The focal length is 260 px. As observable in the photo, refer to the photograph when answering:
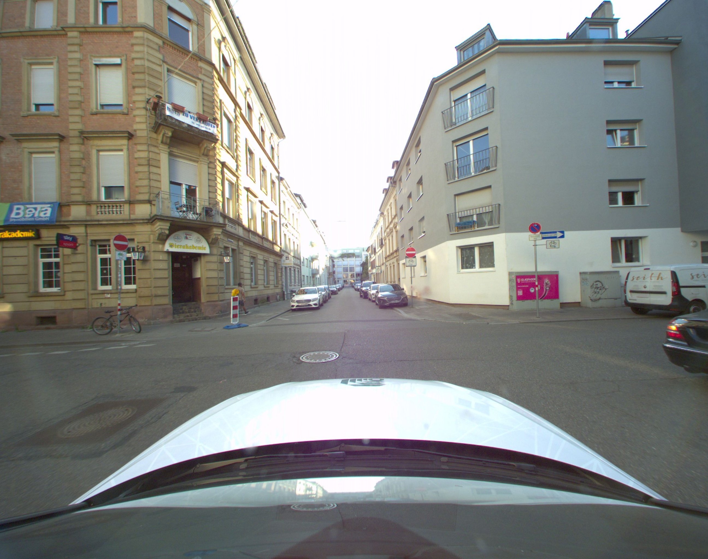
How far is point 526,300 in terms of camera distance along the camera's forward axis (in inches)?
447

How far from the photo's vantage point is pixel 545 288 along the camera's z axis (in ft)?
37.5

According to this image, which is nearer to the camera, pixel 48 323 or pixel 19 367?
pixel 19 367

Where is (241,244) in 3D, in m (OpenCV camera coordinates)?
(-7.19, -1.98, 16.17)

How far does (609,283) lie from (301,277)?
3168 centimetres

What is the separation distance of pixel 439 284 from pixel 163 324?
1361cm

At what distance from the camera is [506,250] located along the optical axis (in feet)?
38.8

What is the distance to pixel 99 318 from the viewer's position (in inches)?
374

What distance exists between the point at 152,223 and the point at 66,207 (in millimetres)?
3714

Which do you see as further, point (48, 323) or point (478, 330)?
point (48, 323)

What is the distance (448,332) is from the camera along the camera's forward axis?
7535mm

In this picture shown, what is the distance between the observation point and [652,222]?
1213cm

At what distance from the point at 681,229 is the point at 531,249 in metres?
7.14

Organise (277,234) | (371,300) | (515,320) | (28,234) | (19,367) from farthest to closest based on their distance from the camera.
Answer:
(277,234) > (371,300) > (28,234) > (515,320) > (19,367)

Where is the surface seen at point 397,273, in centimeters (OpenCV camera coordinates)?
(419, -51, 2913)

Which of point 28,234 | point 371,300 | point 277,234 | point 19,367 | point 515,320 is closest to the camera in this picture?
point 19,367

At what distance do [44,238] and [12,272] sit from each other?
6.18 feet

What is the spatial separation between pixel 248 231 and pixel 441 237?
40.9 feet

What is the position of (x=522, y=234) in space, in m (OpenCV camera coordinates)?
(7.30, -1.93, 11.87)

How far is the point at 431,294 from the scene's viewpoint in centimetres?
1673

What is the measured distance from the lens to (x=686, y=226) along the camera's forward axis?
11952 millimetres

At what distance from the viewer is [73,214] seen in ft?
36.8

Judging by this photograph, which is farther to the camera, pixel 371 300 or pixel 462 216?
pixel 371 300
